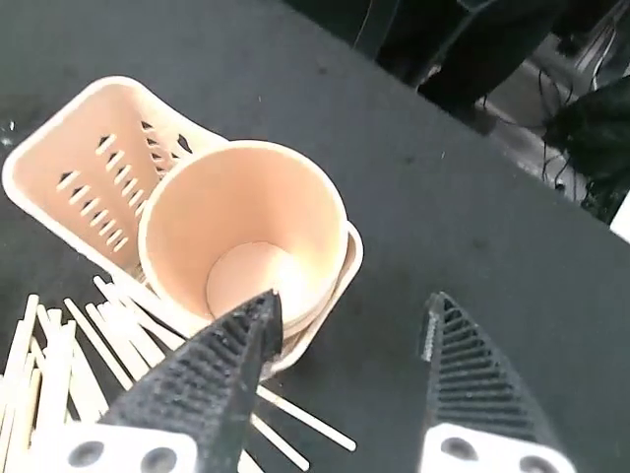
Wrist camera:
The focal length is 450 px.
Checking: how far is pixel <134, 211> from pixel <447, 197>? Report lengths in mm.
About 244 mm.

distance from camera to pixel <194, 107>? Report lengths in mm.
About 371 mm.

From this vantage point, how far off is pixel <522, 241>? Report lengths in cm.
Estimated at 36.9 cm.

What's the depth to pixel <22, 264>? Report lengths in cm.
About 32.0 cm from the camera.

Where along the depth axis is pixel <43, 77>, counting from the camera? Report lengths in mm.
Depth: 363 mm.

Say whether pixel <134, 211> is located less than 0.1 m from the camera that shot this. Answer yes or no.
no

